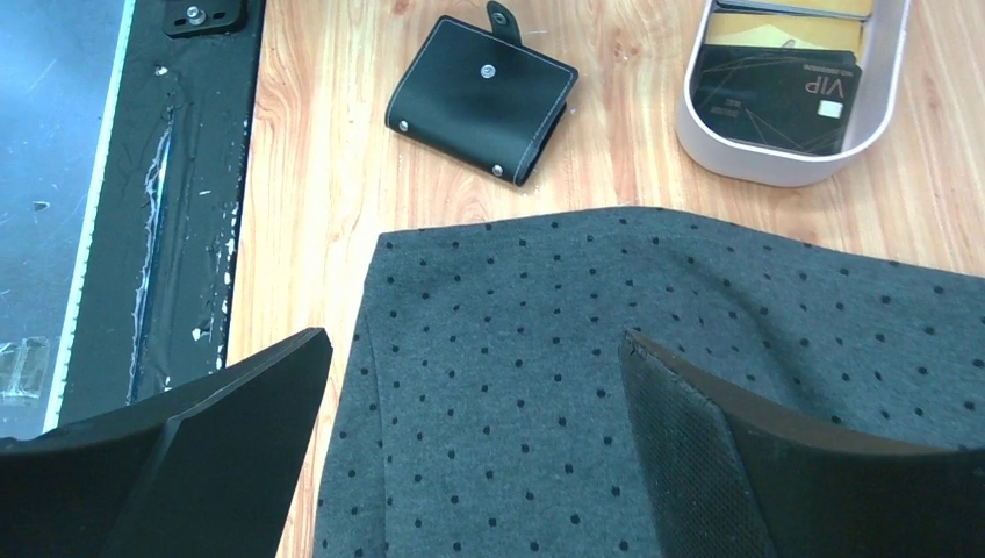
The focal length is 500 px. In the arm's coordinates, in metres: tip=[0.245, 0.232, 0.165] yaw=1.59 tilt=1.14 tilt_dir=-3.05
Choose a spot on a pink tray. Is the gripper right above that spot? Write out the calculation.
Pink tray: at (790, 171)
Where the gripper would land: (508, 373)
Gap right in the picture ≈ 0.153 m
Gap up in the picture ≈ 0.105 m
Picture right, in the arm's axes = (cos(yaw), sin(yaw)) = (cos(1.59), sin(1.59)) = (-0.019, 1.000)
Picture up, in the arm's axes = (-sin(yaw), cos(yaw)) = (-1.000, -0.019)
Move = gap right × picture right + gap up × picture up = 0.153 × (-0.019, 1.000) + 0.105 × (-1.000, -0.019) = (-0.108, 0.151) m
Target = tip + move = (0.245, 0.232) + (-0.108, 0.151) = (0.137, 0.383) m
Distance to move = √((-0.108)² + 0.151²) = 0.186 m
Lined up (within 0.02 m)? 0.186 ≥ 0.02, so no
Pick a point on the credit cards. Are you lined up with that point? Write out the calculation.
Credit cards: at (773, 87)
Where the gripper would land: (508, 373)
Gap right in the picture ≈ 0.156 m
Gap up in the picture ≈ 0.164 m
Picture right, in the arm's axes = (cos(yaw), sin(yaw)) = (cos(1.59), sin(1.59)) = (-0.019, 1.000)
Picture up, in the arm's axes = (-sin(yaw), cos(yaw)) = (-1.000, -0.019)
Move = gap right × picture right + gap up × picture up = 0.156 × (-0.019, 1.000) + 0.164 × (-1.000, -0.019) = (-0.167, 0.153) m
Target = tip + move = (0.245, 0.232) + (-0.167, 0.153) = (0.078, 0.385) m
Distance to move = √((-0.167)² + 0.153²) = 0.226 m
Lined up (within 0.02 m)? 0.226 ≥ 0.02, so no
